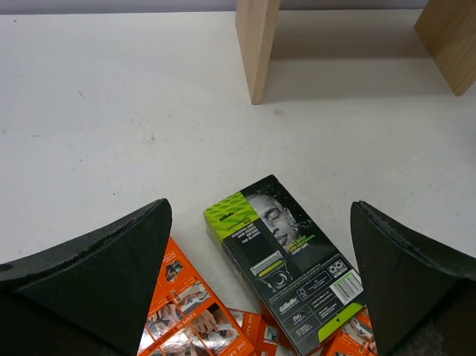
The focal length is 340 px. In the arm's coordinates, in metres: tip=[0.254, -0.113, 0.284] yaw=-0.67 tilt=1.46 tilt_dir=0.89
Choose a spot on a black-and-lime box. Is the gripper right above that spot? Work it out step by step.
Black-and-lime box: pixel (306, 283)
Where the gripper would land: (231, 309)
Error right in the image ≈ 0.068 m
Error up in the image ≈ 0.018 m
Image right, in the arm's axes = (cos(yaw), sin(yaw)) = (cos(-0.67), sin(-0.67)) = (0.784, -0.621)
Image up, in the arm's axes = (-sin(yaw), cos(yaw)) = (0.621, 0.784)
Move = error right × image right + error up × image up = 0.068 × (0.784, -0.621) + 0.018 × (0.621, 0.784) = (0.064, -0.028) m
Goal = tip + move = (0.254, -0.113) + (0.064, -0.028) = (0.318, -0.141) m
Distance to move = √(0.064² + (-0.028)²) = 0.070 m
Lined up (within 0.02 m)? 0.070 ≥ 0.02, so no
